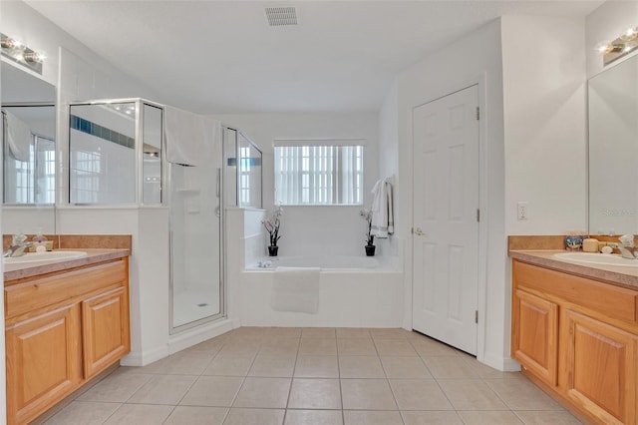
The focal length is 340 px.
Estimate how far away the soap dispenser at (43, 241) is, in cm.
218.8
